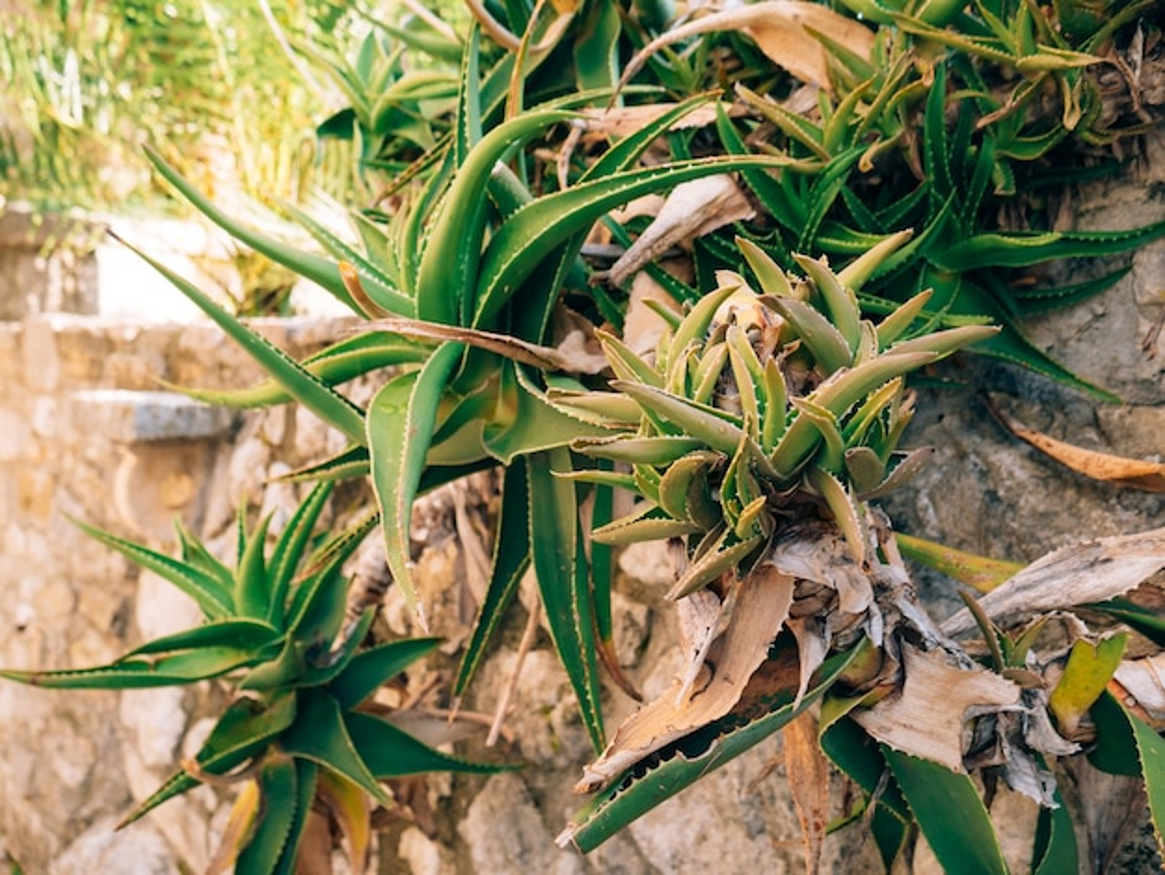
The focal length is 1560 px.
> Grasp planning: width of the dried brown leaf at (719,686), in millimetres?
approximately 57 millimetres
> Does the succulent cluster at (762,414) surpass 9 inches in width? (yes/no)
yes
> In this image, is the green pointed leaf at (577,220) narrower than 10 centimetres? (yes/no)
yes
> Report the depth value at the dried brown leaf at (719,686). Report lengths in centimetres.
approximately 145.6 centimetres
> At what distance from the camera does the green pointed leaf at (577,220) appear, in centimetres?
approximately 168.5 centimetres
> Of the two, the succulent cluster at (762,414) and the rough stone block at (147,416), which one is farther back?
the rough stone block
